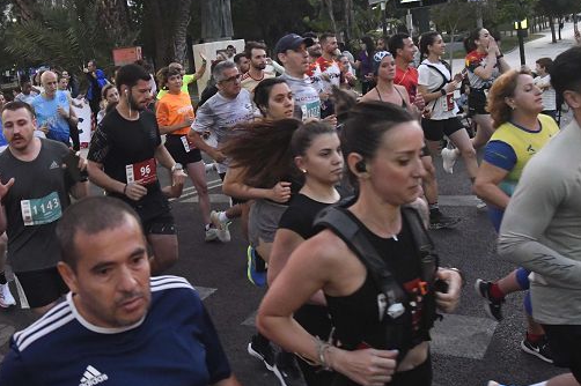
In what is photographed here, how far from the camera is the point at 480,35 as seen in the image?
932 centimetres

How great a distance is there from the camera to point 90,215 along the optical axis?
6.39 ft

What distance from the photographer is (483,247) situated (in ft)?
22.5

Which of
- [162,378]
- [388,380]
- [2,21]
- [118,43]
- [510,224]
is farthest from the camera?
[2,21]

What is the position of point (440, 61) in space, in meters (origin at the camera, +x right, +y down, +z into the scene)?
(1.66, -1.49, 8.21)

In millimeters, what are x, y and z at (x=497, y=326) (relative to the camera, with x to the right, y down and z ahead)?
(1372, 888, 5226)

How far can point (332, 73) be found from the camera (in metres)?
12.0

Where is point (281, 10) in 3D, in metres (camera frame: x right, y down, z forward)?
(-0.50, -10.60, 40.84)

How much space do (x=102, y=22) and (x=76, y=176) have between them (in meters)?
16.7

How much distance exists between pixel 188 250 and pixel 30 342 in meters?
5.76

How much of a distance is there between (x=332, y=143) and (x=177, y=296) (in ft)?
5.59

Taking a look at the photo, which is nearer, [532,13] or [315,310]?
[315,310]

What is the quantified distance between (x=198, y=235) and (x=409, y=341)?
5947 mm

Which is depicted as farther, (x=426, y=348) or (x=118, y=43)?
(x=118, y=43)

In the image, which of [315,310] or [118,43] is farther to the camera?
[118,43]

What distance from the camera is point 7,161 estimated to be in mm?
4570

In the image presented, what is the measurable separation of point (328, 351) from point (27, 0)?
67.2ft

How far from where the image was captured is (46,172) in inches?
180

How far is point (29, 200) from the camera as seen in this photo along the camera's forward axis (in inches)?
176

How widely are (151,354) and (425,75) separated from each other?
6451mm

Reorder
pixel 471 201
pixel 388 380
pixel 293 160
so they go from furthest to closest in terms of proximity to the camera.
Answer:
pixel 471 201 → pixel 293 160 → pixel 388 380

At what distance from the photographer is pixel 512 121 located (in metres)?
4.69

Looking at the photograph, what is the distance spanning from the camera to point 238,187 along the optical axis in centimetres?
455
